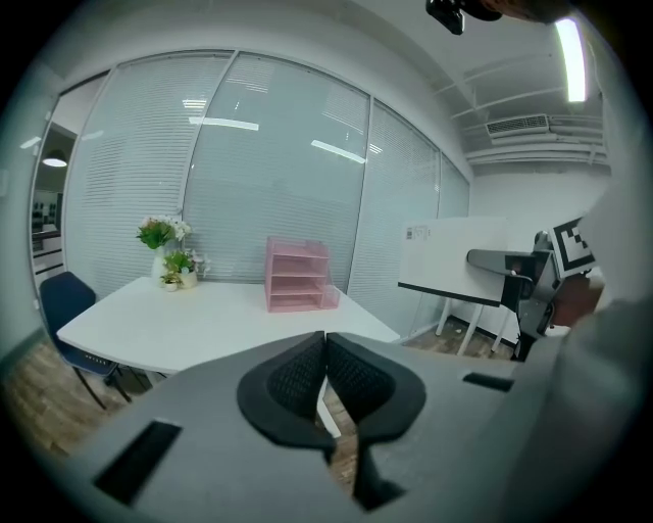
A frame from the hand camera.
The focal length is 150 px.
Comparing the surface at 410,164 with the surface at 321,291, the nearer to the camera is the surface at 321,291.
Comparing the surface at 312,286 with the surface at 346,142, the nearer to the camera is the surface at 312,286.
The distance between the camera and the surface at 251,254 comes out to 84.1 cm.
